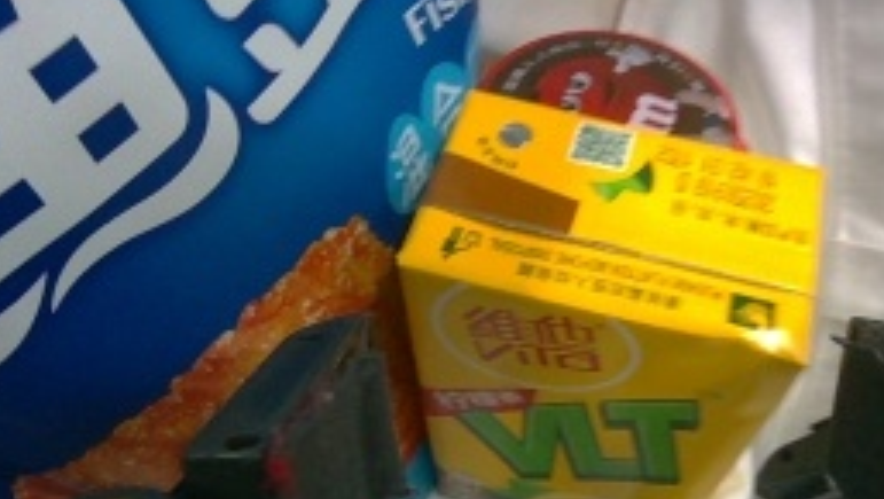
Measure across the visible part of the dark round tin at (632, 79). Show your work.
Physical size ~ 5.7 cm
Endpoints: (508, 51), (729, 102)
Apparent size = sqrt((729 - 508)**2 + (102 - 51)**2) = 227 px
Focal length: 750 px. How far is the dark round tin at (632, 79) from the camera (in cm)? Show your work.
Distance from the camera = focal length * physical size / apparent size = 750 * 5.7 / 227 = 18.8 cm
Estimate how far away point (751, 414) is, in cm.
12.4
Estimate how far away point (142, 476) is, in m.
0.110
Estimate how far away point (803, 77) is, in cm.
20.7
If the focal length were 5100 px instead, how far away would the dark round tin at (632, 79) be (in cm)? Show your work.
Distance from the camera = focal length * physical size / apparent size = 5100 * 5.7 / 227 = 128.1 cm
